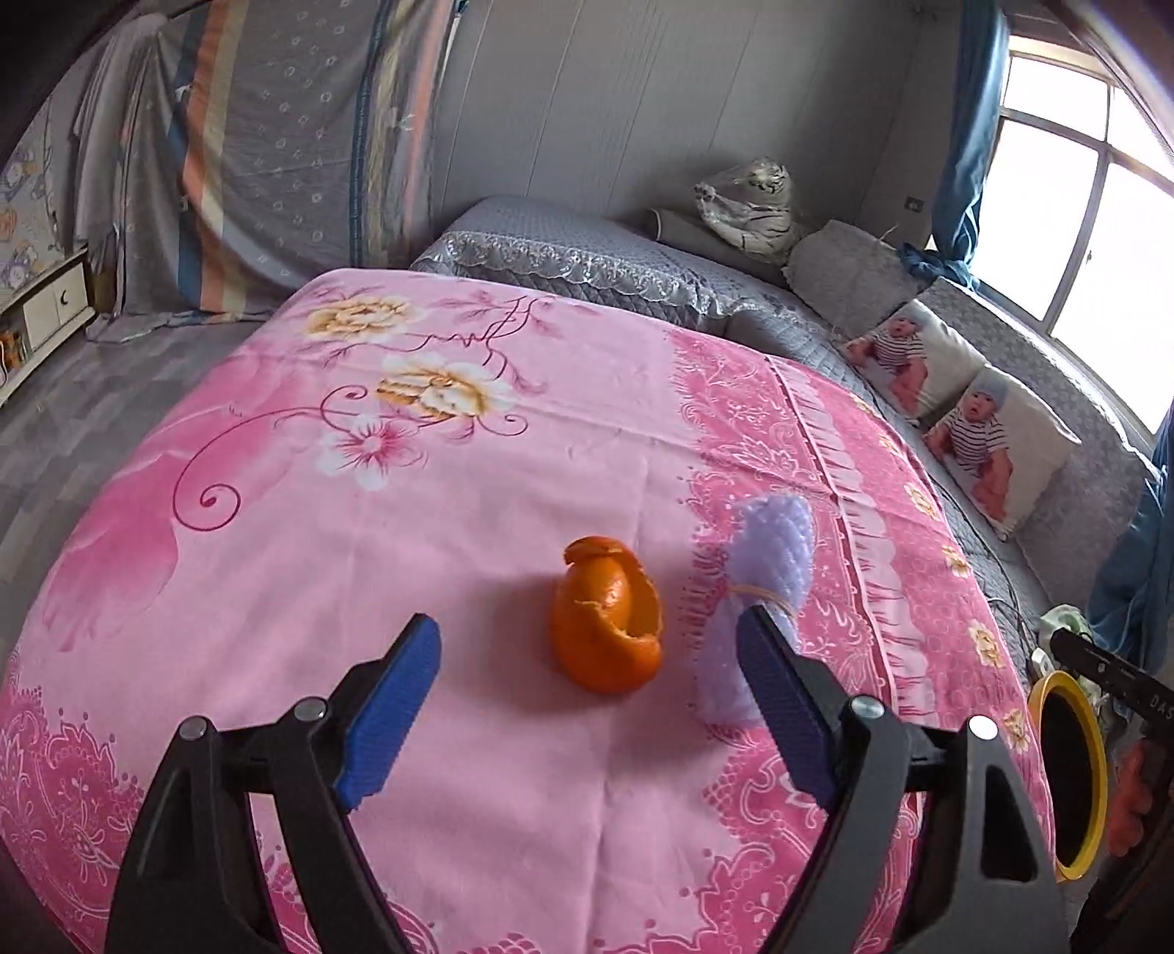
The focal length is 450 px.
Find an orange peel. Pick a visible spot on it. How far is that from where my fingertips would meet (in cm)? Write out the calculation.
Where the fingertips would meet: at (587, 616), depth: about 13.1 cm
Orange peel: at (605, 621), depth: about 16.8 cm
Ahead = object depth - fingertip depth = 16.8 - 13.1 = 3.7 cm
Right of the fingertips: about 0.7 cm
Down from the fingertips: about 1.2 cm
Straight-line distance = sqrt(ahead^2 + right^2 + down^2) = sqrt(3.7^2 + 0.7^2 + 1.2^2) = 4.0 cm
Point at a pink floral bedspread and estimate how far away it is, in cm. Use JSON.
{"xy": [409, 442], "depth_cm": 25.2}
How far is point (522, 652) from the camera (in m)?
0.18
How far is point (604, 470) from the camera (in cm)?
27.9
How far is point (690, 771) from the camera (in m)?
0.16
